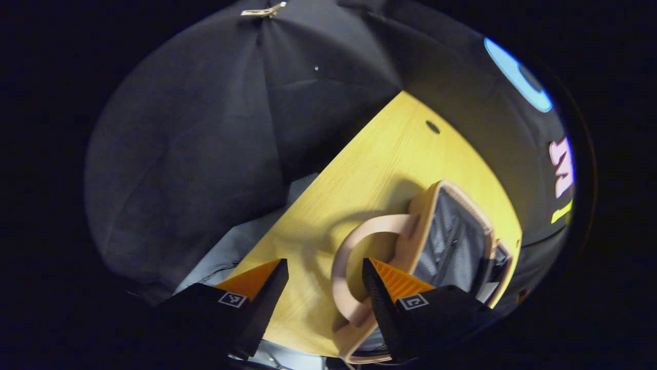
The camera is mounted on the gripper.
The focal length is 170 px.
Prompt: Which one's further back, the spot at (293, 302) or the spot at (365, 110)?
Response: spot at (365, 110)

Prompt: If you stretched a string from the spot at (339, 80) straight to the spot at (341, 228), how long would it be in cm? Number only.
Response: 48.9

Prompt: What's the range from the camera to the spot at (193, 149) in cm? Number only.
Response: 26.6

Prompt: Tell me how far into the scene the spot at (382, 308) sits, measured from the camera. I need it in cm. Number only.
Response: 6.9

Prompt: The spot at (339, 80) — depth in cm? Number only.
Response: 41.7

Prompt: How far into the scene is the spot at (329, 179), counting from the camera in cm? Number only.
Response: 23.9

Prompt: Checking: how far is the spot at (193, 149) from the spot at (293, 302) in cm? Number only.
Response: 38.9

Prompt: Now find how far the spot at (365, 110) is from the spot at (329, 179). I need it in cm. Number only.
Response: 45.2

